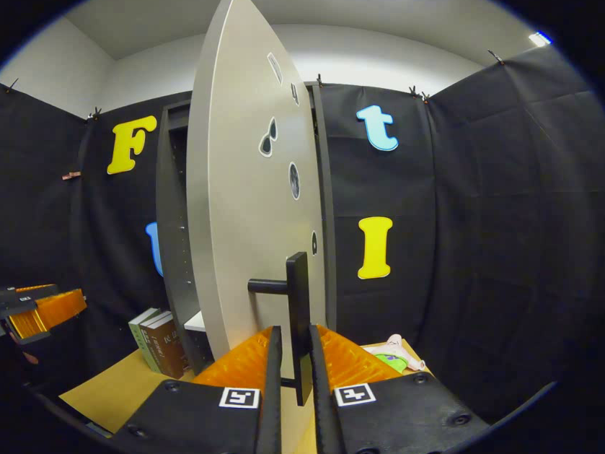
the cabinet door at pixel (239,194) further than 0.3 meters from cam
=> no
Distance from camera: which is greater, the spot at pixel (123,335) or the spot at pixel (256,371)?
=> spot at pixel (123,335)
which one is more distant the spot at pixel (89,198) or the spot at pixel (407,282)
=> spot at pixel (407,282)
Give me the range from the camera to the spot at pixel (147,150). (Unit: meters) Digits only.
=> 0.735
